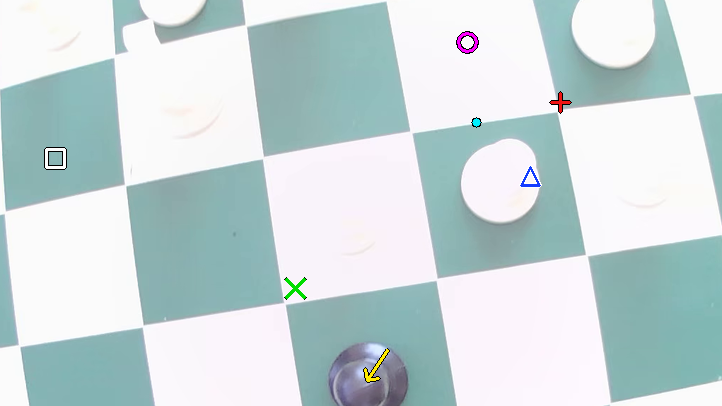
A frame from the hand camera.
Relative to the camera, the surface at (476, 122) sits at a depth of 216 millimeters.
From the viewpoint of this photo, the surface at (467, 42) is 219 millimeters away.
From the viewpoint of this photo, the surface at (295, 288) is 212 millimeters away.
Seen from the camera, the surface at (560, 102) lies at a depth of 215 millimeters.
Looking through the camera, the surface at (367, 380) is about 196 millimeters away.
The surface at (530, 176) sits 203 millimeters from the camera.
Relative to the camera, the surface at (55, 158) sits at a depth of 224 millimeters.
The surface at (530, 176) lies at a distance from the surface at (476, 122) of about 22 millimeters.
